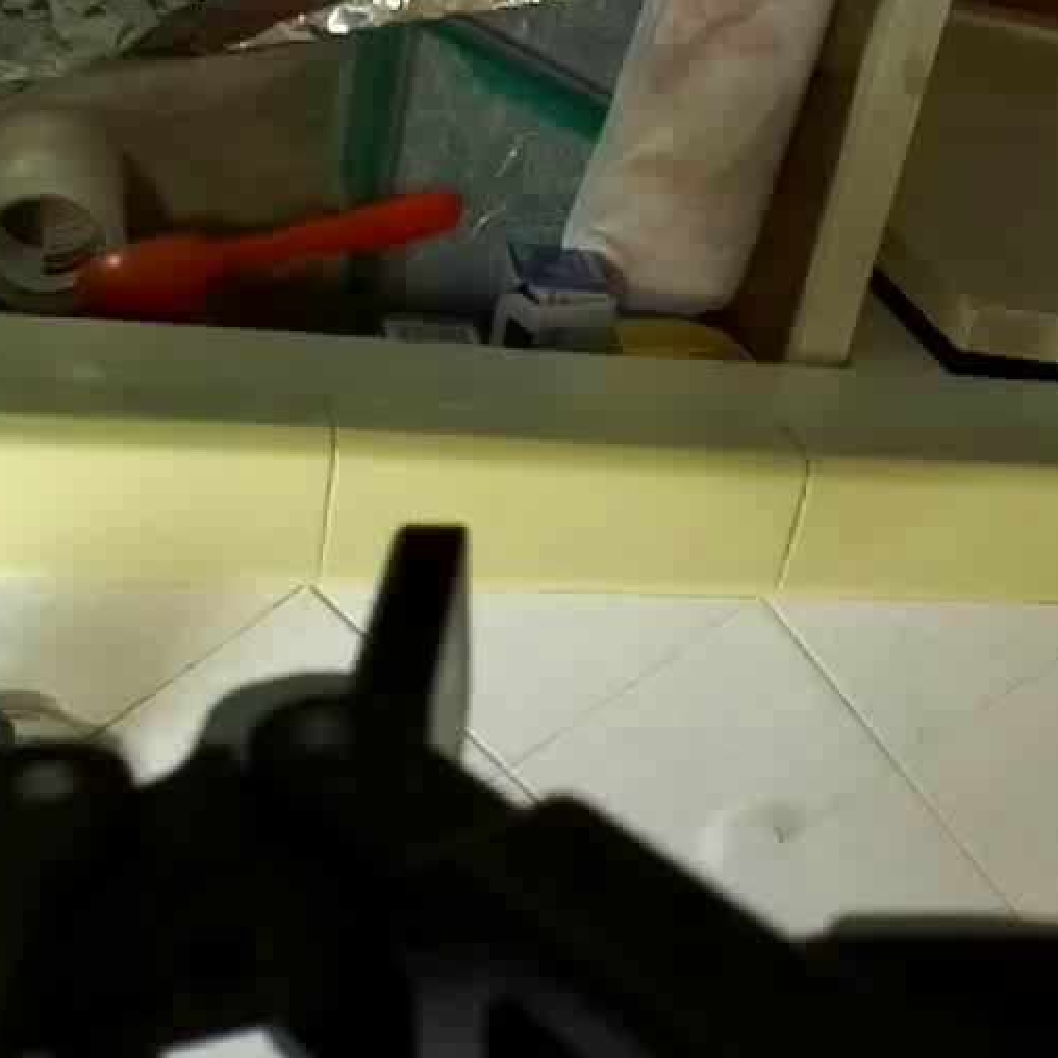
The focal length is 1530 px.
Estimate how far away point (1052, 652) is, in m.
0.585
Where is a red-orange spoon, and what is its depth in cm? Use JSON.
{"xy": [150, 282], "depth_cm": 56.6}
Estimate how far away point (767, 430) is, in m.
0.523
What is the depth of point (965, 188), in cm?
78.8
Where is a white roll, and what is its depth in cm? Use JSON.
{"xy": [40, 205], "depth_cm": 55.6}
